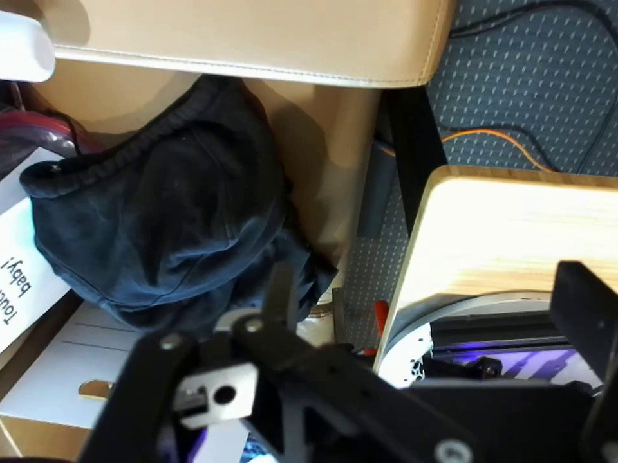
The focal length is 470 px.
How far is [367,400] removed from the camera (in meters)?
0.08

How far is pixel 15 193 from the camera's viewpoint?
62.8 centimetres

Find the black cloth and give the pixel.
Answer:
(163, 211)

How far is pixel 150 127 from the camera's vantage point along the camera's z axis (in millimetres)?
595

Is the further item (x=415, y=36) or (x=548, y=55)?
(x=548, y=55)

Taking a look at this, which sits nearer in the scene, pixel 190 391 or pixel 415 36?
pixel 190 391

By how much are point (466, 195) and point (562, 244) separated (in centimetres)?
10.6

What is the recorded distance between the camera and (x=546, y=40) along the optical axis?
102.7 centimetres

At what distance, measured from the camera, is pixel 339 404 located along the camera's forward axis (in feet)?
0.27

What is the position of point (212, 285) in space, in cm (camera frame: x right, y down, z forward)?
(-12.4, 7.1, 62.2)

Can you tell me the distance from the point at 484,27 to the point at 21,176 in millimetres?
923

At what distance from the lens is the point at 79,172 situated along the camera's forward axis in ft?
2.04

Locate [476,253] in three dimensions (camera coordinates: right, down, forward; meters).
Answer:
(0.144, 0.019, 0.397)

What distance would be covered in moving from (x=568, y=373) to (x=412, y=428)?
49.7cm

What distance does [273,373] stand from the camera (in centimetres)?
9.9

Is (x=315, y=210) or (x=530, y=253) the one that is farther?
(x=315, y=210)

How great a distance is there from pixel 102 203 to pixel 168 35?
0.34 meters

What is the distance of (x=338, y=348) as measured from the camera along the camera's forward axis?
0.327ft
